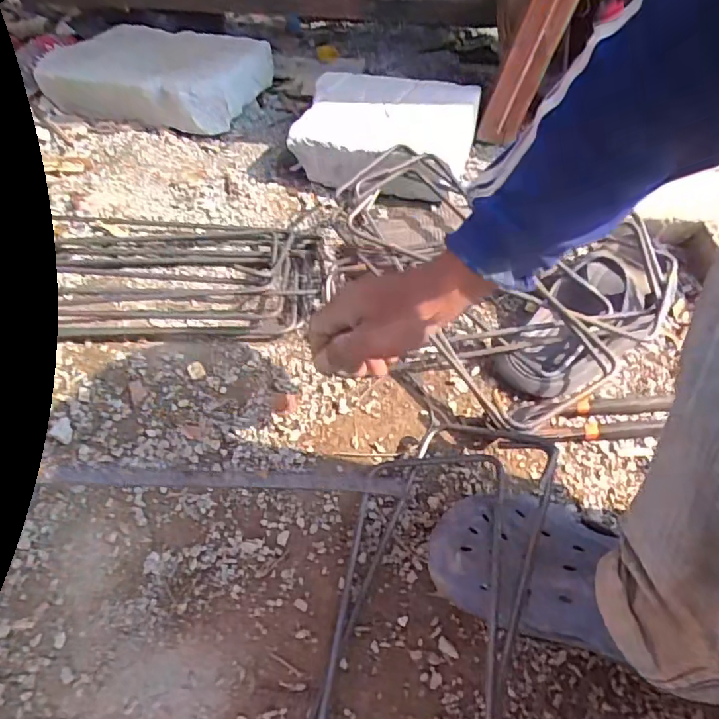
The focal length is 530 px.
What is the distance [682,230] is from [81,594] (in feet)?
2.577

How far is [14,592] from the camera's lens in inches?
17.45

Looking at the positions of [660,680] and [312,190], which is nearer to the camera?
[660,680]

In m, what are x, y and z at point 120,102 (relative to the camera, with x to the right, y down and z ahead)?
(-0.363, -0.390, 0.802)

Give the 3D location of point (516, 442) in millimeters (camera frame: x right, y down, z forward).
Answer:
(139, 73, 468)

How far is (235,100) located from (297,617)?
0.750 meters

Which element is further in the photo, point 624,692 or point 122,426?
point 122,426

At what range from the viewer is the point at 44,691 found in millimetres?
399

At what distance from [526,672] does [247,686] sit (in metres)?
0.213

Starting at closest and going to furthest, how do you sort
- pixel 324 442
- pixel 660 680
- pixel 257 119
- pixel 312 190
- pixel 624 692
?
1. pixel 660 680
2. pixel 624 692
3. pixel 324 442
4. pixel 312 190
5. pixel 257 119

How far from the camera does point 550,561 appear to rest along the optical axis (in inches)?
15.60

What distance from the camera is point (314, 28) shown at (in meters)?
1.051

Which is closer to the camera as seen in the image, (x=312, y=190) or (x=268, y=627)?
(x=268, y=627)

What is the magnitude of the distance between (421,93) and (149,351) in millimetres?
520

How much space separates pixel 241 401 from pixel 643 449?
1.340ft

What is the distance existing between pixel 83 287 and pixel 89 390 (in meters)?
0.136

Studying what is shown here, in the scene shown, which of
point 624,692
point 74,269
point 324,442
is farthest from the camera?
point 74,269

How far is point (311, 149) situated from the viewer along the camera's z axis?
713 millimetres

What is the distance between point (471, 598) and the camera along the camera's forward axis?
1.314 feet

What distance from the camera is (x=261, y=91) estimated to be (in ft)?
2.884

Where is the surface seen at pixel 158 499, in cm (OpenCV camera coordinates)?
(-18.8, 13.1, 49.6)

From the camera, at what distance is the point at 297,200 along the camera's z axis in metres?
0.749

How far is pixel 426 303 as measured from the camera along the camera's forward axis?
1.198 ft
